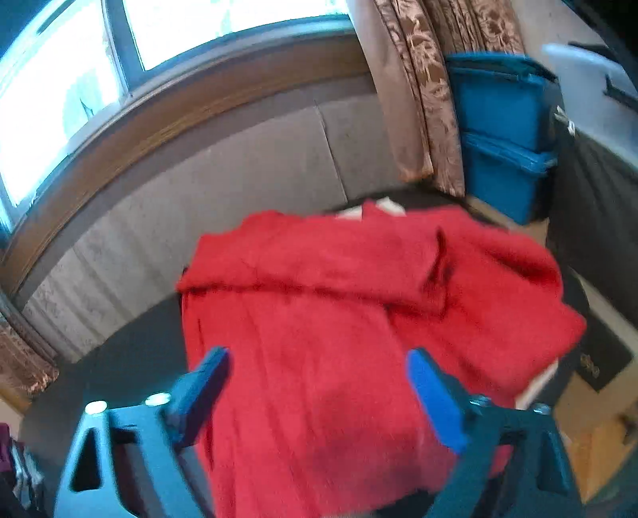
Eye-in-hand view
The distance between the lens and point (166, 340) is 33 cm.
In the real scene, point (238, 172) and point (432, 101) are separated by 51 cm, point to point.
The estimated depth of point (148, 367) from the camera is 29 cm.
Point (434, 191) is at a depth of 51 cm.
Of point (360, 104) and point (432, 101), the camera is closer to point (432, 101).
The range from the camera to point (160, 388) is 26 cm.
